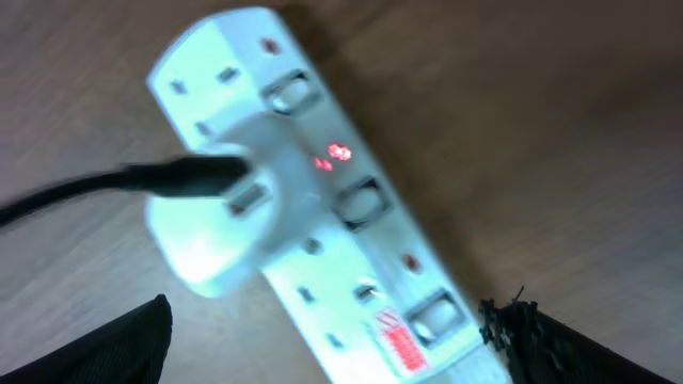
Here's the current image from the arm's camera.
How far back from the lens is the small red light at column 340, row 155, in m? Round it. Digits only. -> 0.14
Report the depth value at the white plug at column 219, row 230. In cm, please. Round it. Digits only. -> 12
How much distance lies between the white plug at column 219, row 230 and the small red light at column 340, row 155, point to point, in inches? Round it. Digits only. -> 2
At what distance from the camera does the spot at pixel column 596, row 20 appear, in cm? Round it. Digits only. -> 13
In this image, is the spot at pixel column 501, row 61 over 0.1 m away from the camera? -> yes
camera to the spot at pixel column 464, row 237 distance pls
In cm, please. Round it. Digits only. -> 15
